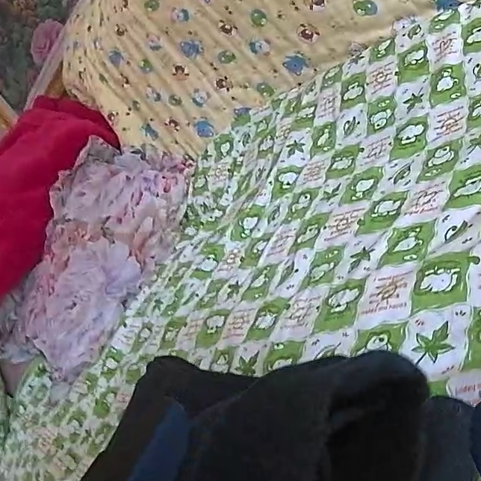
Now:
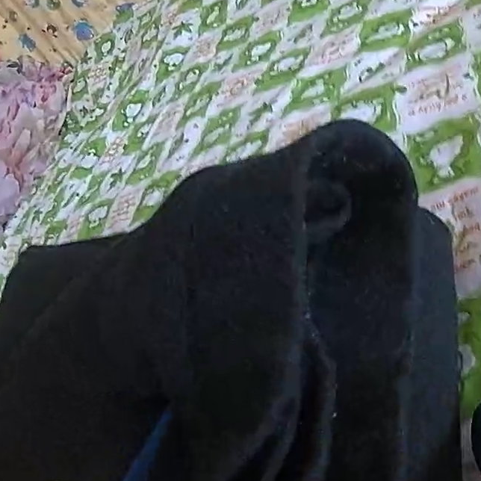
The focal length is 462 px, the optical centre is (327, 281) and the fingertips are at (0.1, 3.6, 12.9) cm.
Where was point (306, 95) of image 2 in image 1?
[399, 248]
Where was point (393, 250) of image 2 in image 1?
[404, 444]
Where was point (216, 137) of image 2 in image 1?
[322, 274]
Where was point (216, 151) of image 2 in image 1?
[321, 289]
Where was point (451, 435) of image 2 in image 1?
out of view
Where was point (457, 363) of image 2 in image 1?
out of view
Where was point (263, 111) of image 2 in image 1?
[362, 257]
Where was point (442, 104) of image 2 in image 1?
out of view
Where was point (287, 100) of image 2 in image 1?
[383, 250]
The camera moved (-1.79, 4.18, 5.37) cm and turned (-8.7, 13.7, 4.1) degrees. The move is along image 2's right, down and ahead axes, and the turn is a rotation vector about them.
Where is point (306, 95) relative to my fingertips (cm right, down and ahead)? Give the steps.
Match in image 1: (399, 248)
Lens distortion: too large to triangulate
Depth by eye ≈ 27.6 cm
Right of the camera ≈ -1.3 cm
Down from the camera ≈ -11.8 cm
Offset = (right, down, depth) − fingertips = (-1.3, -11.8, 27.6) − (0.1, 3.6, 12.9) = (-1.4, -15.4, 14.7) cm
Is that point where the fingertips would close? no
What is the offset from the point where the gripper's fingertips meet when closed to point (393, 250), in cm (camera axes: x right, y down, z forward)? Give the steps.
Match in image 1: (404, 444)
Lens distortion: too large to triangulate
Depth by eye ≈ 11.3 cm
Right of the camera = (x − centre x) × depth ÷ focal length = (393 − 327) × 11.3 ÷ 462 = 1.6 cm
Down from the camera = (y − centre y) × depth ÷ focal length = (250 − 281) × 11.3 ÷ 462 = -0.8 cm
Offset = (right, down, depth) − fingertips = (1.6, -0.8, 11.3) − (0.1, 3.6, 12.9) = (1.5, -4.4, -1.6) cm
Is that point where the fingertips would close? no
